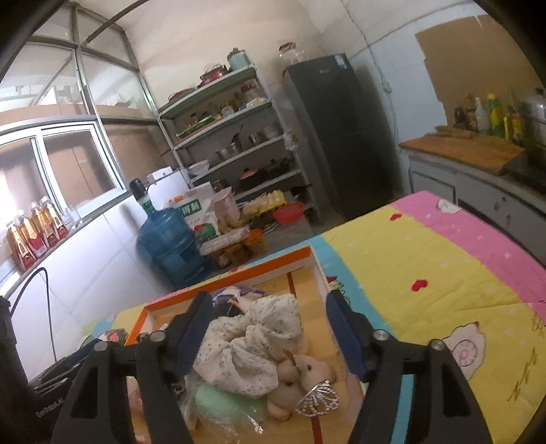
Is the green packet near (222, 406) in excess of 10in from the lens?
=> No.
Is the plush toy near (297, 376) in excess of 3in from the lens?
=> Yes.
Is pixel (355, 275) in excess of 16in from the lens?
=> No.
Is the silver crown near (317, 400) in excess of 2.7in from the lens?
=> Yes.
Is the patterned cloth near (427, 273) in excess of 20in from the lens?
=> No.
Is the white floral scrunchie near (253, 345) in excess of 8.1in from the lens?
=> No.
